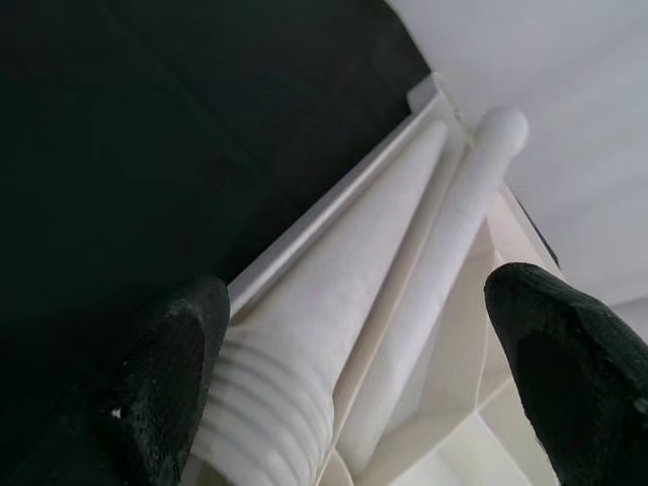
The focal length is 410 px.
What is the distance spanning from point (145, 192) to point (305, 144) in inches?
5.20

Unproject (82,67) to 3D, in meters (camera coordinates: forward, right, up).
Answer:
(0.171, -0.101, 0.071)

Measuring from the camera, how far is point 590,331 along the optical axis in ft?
0.213

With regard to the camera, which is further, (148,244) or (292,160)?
(292,160)

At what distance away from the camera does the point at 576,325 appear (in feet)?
0.219

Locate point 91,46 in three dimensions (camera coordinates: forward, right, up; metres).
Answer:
(0.179, -0.102, 0.084)

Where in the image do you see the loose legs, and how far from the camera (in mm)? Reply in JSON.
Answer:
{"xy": [335, 304], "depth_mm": 147}

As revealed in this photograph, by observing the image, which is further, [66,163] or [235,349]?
[66,163]

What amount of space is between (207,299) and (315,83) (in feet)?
0.902

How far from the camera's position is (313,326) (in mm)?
133

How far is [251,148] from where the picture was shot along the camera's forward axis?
0.234m

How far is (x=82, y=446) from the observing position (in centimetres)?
5.5

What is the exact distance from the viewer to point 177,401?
0.240ft

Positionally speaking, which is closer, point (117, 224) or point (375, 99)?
point (117, 224)

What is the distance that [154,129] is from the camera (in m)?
0.187

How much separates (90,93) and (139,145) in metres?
0.027

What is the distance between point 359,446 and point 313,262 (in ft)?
0.220

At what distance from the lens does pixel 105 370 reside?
6.1 cm
